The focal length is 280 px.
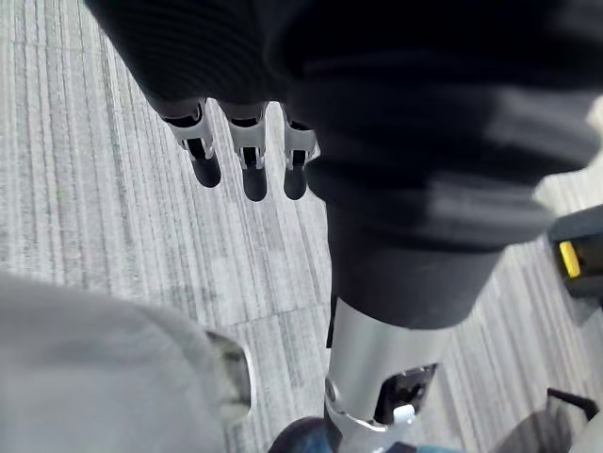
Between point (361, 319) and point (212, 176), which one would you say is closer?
point (361, 319)

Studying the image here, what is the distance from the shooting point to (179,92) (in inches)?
3.16

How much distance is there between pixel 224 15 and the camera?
2.16 inches

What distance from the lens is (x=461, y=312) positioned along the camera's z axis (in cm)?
7.4

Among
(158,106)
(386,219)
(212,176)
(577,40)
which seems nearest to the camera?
(577,40)

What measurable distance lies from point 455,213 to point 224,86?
0.06 meters

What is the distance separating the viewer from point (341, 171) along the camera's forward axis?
62 mm

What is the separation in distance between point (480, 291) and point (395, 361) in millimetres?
30

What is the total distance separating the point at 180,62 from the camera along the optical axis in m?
0.07

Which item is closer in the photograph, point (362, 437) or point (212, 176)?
point (362, 437)

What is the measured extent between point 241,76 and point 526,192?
0.07 m

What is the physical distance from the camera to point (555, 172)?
0.05 meters

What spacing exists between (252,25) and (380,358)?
0.09m

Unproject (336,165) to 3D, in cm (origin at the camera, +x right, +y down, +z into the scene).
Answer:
(0.6, -1.5, 6.3)

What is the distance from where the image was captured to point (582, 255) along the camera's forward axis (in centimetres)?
95.5

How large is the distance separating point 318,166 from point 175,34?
0.136 ft

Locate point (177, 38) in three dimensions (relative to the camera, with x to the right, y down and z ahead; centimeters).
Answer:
(-2.8, -4.3, 6.2)

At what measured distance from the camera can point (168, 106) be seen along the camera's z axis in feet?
0.29

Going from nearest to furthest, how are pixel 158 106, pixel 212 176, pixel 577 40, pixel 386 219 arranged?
pixel 577 40, pixel 386 219, pixel 158 106, pixel 212 176

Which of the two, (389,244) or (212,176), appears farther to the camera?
(212,176)

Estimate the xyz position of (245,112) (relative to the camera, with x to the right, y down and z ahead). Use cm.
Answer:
(-2.0, -4.0, 9.3)

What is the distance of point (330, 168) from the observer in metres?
0.06

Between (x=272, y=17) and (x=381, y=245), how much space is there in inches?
1.90
